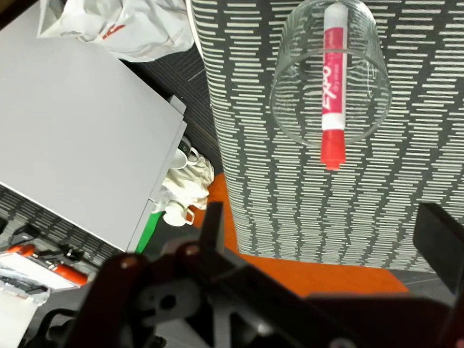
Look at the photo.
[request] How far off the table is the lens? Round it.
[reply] 29 centimeters
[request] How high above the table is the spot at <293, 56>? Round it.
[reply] 2 centimeters
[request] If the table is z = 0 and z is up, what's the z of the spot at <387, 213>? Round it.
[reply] 0 centimeters
